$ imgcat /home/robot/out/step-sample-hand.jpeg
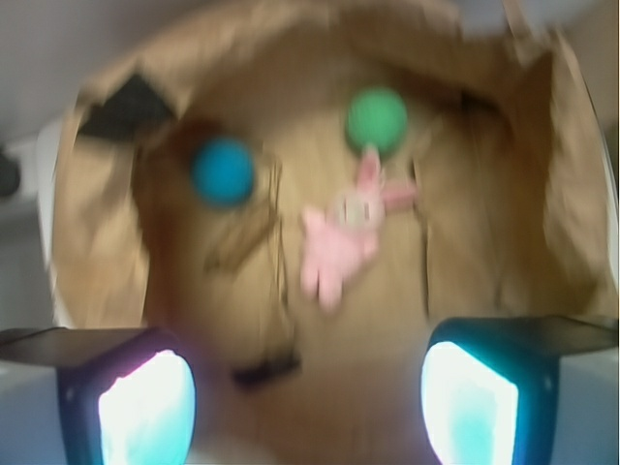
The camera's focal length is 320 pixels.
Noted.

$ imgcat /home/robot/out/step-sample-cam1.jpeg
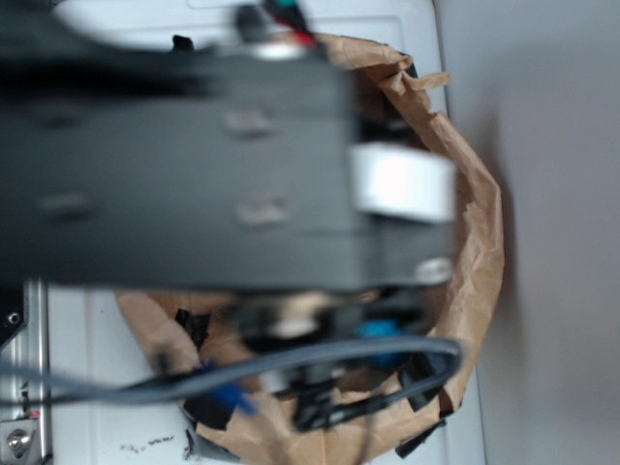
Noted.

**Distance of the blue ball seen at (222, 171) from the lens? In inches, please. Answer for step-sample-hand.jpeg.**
Somewhere near 7.4 in.

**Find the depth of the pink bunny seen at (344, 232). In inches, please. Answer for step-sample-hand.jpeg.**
7.8 in.

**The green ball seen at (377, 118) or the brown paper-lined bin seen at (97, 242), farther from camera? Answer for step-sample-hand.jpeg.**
Probably the green ball.

